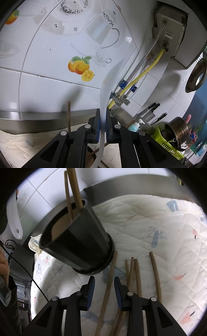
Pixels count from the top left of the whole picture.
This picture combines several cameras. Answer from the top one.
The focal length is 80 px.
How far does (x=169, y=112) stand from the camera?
1.923ft

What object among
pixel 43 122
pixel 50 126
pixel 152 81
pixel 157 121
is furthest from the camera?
pixel 157 121

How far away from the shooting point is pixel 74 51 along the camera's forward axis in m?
0.15

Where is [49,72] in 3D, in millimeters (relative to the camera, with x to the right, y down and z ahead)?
(-115, -36, 138)

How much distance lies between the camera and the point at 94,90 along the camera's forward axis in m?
0.29

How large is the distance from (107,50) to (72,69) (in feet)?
0.38

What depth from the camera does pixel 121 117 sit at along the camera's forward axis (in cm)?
61.9

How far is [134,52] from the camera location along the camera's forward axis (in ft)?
1.09

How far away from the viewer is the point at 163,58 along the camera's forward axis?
49.1 cm

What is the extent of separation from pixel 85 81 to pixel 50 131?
20.8 centimetres

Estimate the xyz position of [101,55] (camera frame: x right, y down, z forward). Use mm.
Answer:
(-5, -98, 213)

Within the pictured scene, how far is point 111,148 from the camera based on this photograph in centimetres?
32.7

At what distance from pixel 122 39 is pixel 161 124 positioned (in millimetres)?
863

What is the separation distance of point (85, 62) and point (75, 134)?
0.560ft

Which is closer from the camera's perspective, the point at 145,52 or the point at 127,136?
the point at 127,136

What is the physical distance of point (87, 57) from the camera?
18.6 centimetres
